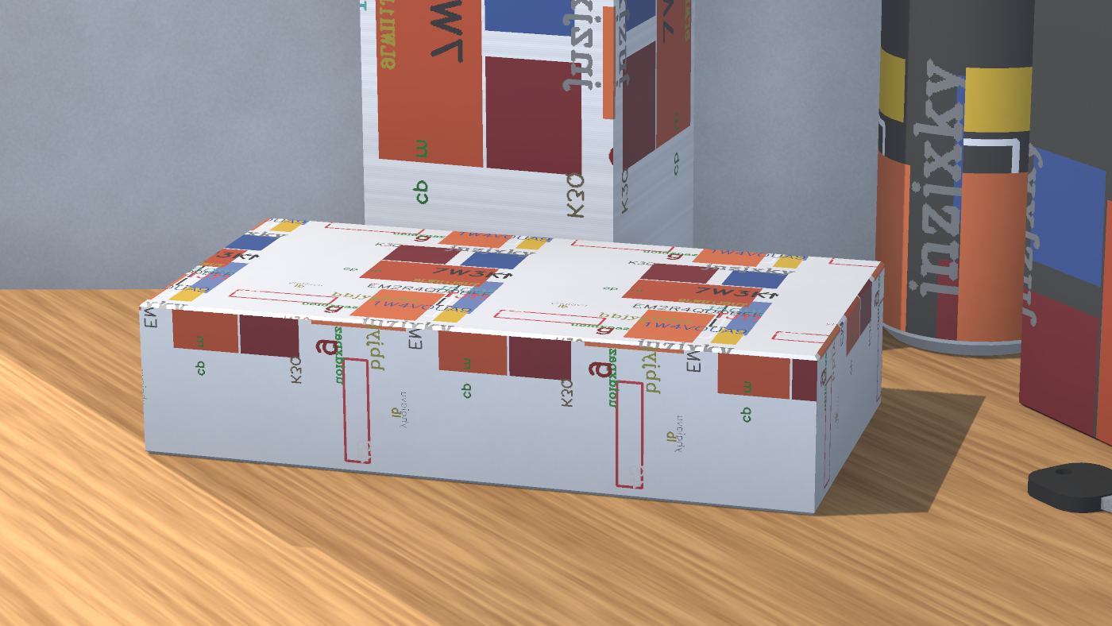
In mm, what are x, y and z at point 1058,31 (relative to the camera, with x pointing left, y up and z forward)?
(-119, 67, 732)

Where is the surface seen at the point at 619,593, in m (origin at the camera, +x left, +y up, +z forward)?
(-0.013, -0.059, 0.648)

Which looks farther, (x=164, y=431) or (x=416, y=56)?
(x=416, y=56)

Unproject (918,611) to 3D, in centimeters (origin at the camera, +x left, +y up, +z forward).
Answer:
(-7.5, -6.2, 63.8)

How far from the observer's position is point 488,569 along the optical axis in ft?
2.171

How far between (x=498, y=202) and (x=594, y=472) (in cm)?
10.6

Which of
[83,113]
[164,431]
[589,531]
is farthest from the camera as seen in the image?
[83,113]

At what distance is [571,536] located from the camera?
26.79 inches

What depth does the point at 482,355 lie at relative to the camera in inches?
27.71

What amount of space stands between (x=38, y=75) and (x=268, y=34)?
6.5 centimetres

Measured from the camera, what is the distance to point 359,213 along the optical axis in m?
0.865

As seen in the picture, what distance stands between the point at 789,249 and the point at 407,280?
160mm

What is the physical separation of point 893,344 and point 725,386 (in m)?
0.139

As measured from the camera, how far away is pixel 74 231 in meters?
0.867

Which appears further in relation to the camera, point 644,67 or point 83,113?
point 83,113

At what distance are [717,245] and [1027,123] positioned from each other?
0.113 meters

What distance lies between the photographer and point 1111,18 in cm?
71.3

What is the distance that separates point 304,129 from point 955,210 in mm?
186

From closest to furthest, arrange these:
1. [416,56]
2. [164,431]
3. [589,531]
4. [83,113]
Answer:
1. [589,531]
2. [164,431]
3. [416,56]
4. [83,113]

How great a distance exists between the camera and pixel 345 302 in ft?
2.377

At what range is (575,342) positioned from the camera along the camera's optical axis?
0.696 meters

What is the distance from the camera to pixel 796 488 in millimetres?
691
